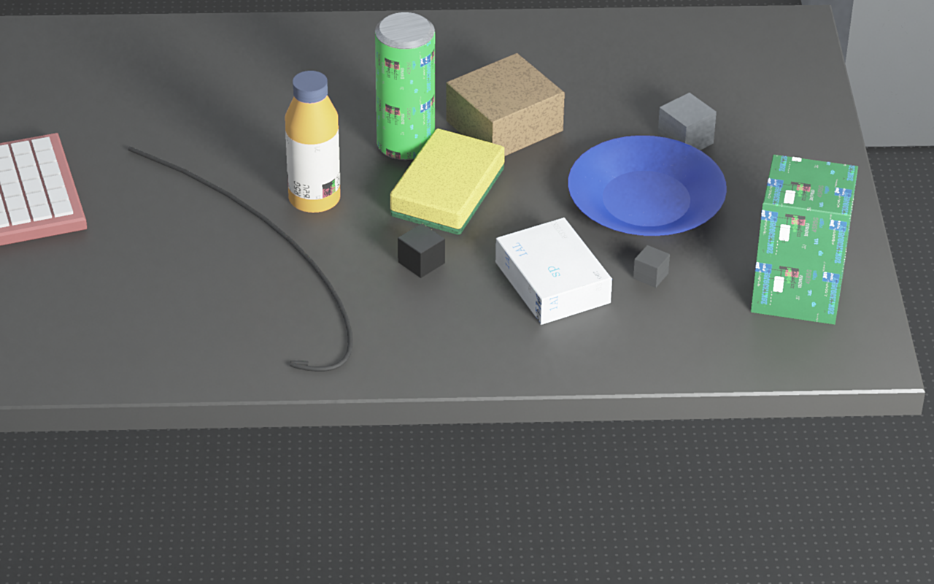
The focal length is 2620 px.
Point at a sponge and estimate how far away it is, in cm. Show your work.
Position in the image: (447, 181)
Edges: (414, 159), (480, 203)
Size in pixels = √((480 - 414)² + (203 - 159)²) = 79 px
Real size ≈ 7.4 cm
Distance from the camera = focal length · real size / size in pixels = 2620 · 7.4 / 79 = 245.4 cm
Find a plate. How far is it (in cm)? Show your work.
Position in the image: (647, 185)
Edges: (568, 185), (725, 185)
Size in pixels = 725 - 568 = 157 px
Real size ≈ 14.1 cm
Distance from the camera = focal length · real size / size in pixels = 2620 · 14.1 / 157 = 235.3 cm
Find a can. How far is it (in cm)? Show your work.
Position in the image: (404, 85)
Edges: (404, 12), (404, 160)
Size in pixels = 160 - 12 = 148 px
Real size ≈ 13.9 cm
Distance from the camera = focal length · real size / size in pixels = 2620 · 13.9 / 148 = 246.1 cm
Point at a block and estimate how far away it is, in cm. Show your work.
Position in the image: (687, 122)
Edges: (659, 110), (714, 128)
Size in pixels = √((714 - 659)² + (128 - 110)²) = 58 px
Real size ≈ 5.3 cm
Distance from the camera = focal length · real size / size in pixels = 2620 · 5.3 / 58 = 239.4 cm
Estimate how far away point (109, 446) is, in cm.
300.9
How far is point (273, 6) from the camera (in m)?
3.66
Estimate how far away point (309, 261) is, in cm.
228.9
